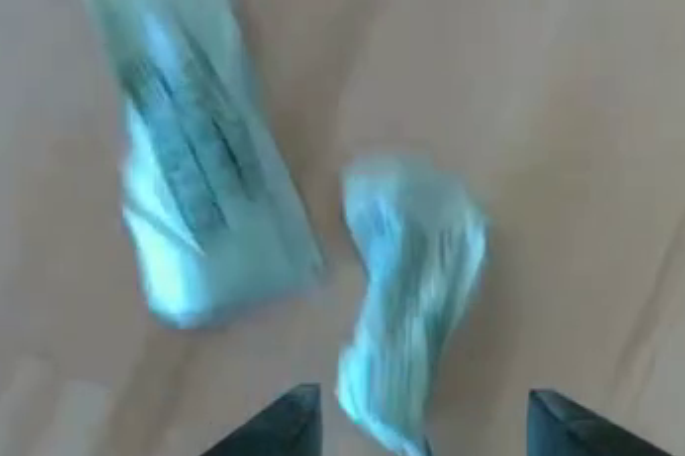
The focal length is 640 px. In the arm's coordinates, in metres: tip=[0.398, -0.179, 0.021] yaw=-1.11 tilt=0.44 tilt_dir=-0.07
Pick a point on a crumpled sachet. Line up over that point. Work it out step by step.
Crumpled sachet: pixel (410, 306)
Spot straight below the gripper: (416, 417)
Offset right in the picture ≈ -0.001 m
Offset up in the picture ≈ 0.021 m
Picture right, in the arm's axes = (cos(yaw), sin(yaw)) = (cos(-1.11), sin(-1.11)) = (0.445, -0.896)
Picture up, in the arm's axes = (-sin(yaw), cos(yaw)) = (0.896, 0.445)
Move = offset right * picture right + offset up * picture up = -0.001 * (0.445, -0.896) + 0.021 * (0.896, 0.445) = (0.018, 0.010) m
Goal = tip + move = (0.398, -0.179) + (0.018, 0.010) = (0.416, -0.169) m
Length of the move = sqrt(0.018^2 + 0.010^2) = 0.021 m
Lined up already (within 0.02 m)? 0.021 >= 0.02, so no
